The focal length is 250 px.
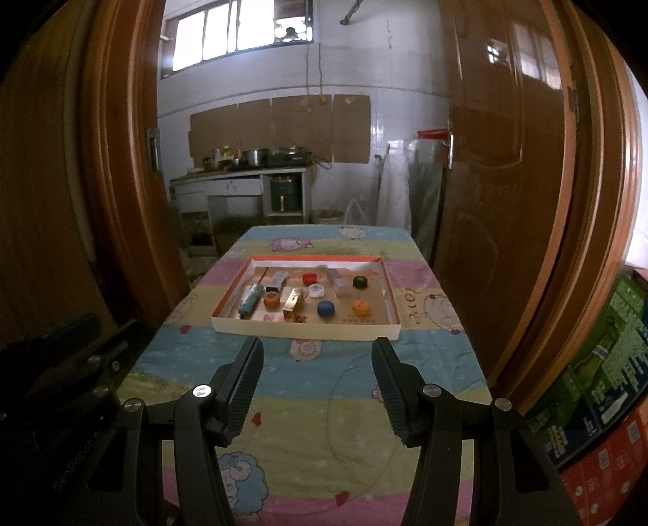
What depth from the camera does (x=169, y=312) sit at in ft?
1.423

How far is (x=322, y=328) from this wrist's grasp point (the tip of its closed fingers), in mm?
236

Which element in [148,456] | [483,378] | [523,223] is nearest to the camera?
[148,456]

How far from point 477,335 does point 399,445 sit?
69.4 centimetres

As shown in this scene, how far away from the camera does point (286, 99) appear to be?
1841 mm

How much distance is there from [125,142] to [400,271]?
61.0cm

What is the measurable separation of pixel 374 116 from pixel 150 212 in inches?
84.69

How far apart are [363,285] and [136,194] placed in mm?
455

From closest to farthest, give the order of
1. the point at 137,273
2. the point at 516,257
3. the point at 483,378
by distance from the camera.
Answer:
the point at 483,378, the point at 137,273, the point at 516,257

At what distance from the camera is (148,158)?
32.6 cm

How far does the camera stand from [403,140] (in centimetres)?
194.3

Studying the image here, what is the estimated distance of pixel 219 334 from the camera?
383 mm

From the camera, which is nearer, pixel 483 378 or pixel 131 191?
pixel 483 378

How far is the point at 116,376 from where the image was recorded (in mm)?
83

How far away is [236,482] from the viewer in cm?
18.3

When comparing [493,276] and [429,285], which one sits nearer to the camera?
[429,285]

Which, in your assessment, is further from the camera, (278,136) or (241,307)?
(278,136)

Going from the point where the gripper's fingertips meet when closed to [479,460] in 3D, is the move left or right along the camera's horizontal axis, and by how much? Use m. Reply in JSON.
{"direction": "right", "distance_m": 0.051}

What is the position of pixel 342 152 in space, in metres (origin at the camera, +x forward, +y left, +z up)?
(2.055, -0.210, 1.126)

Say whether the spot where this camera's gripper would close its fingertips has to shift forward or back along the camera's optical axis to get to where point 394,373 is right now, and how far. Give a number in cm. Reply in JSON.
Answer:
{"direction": "back", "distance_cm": 4.1}

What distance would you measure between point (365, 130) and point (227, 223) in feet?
4.997

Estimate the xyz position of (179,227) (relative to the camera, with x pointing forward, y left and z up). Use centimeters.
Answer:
(212.7, 136.2, 48.0)

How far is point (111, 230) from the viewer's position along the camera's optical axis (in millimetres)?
290

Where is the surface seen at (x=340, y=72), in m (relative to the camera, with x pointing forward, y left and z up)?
(1.673, -0.187, 1.829)

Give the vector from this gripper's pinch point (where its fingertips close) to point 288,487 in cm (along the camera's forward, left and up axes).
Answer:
(5.4, 3.2, -17.5)

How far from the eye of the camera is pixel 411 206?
1718 mm

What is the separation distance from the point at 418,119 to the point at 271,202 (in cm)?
154.2
